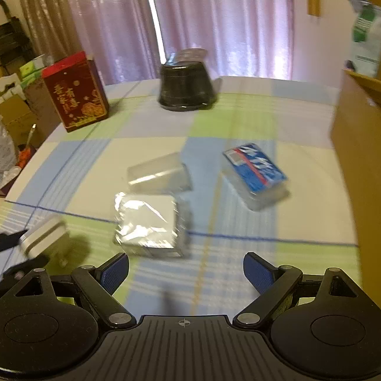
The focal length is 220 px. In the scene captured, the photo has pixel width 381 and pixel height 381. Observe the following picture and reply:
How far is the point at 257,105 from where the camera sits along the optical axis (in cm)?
40.6

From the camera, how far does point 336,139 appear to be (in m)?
0.290

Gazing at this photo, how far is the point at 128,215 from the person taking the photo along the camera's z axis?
0.223 m

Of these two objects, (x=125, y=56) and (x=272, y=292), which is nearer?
(x=272, y=292)

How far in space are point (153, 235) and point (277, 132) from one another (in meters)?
0.267

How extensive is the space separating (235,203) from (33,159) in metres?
0.444

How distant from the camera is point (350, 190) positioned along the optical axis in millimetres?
233

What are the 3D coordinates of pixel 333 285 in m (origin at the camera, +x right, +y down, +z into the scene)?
(0.061, 0.039, 0.072)

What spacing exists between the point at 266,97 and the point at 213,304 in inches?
16.39

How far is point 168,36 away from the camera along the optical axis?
3.712ft

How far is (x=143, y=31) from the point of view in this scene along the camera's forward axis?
43.40 inches

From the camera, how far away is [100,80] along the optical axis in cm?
40.9

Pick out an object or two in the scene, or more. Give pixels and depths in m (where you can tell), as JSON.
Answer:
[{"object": "case", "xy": [42, 236], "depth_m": 0.182}, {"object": "open clear box", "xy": [152, 217]}]

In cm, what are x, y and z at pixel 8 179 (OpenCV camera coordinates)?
(-83.4, -6.5, 75.5)

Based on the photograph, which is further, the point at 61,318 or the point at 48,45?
the point at 48,45

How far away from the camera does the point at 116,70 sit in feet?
4.353

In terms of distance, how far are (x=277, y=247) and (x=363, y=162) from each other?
148mm

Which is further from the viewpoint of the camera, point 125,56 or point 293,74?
point 125,56
